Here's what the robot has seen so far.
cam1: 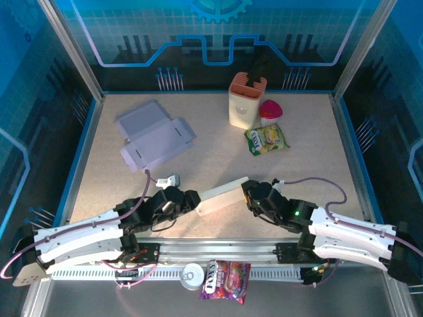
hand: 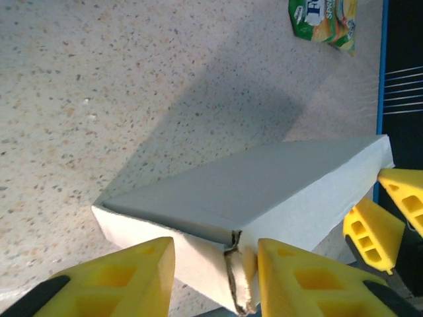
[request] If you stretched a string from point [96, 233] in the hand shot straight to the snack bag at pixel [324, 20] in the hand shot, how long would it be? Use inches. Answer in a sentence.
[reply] distance from point [96, 233] in the hand shot to the snack bag at pixel [324, 20] in the hand shot is roughly 15.4 inches
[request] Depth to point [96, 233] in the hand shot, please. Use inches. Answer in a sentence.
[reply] The z-distance from the camera to point [96, 233] in the hand shot is 7.1 inches.
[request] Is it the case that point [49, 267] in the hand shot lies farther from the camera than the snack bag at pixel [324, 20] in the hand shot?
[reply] No.
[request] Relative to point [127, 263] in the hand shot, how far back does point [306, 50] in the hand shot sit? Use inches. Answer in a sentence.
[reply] Relative to the camera, point [306, 50] in the hand shot is deeper than point [127, 263] in the hand shot by 12.2 inches.
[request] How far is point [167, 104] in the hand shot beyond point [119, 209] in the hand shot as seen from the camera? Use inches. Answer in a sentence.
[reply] Measured from the camera, point [167, 104] in the hand shot sits behind point [119, 209] in the hand shot by 2.5 inches.
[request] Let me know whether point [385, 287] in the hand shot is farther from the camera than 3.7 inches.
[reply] No.
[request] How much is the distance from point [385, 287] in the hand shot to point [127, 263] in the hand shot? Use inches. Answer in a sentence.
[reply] Between point [385, 287] in the hand shot and point [127, 263] in the hand shot, the distance is 2.6 inches.
